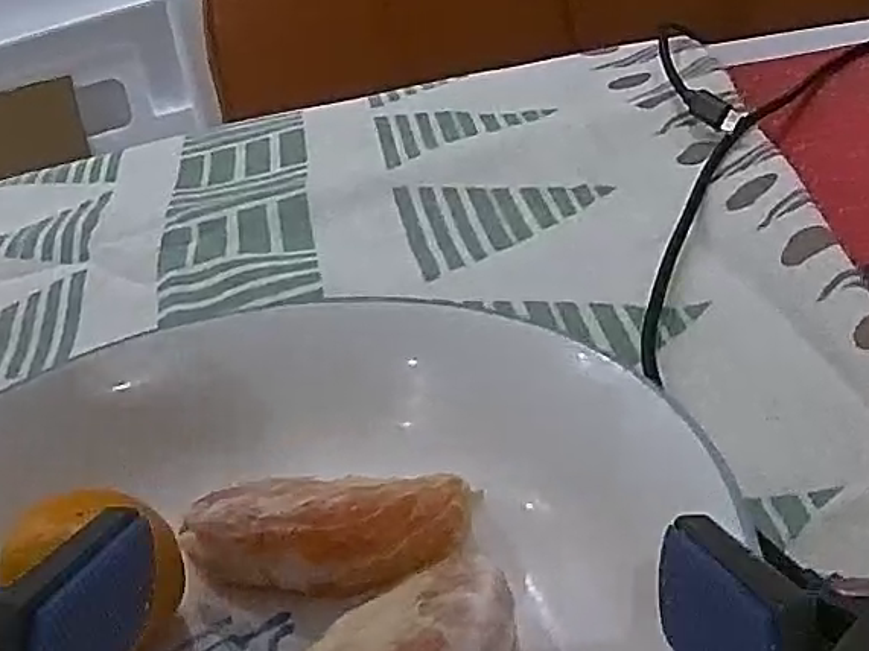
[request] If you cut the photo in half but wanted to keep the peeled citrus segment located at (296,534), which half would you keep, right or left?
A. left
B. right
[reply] A
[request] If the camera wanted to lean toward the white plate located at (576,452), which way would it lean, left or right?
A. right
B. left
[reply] A
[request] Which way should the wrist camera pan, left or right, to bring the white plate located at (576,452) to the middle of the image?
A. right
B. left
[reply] A
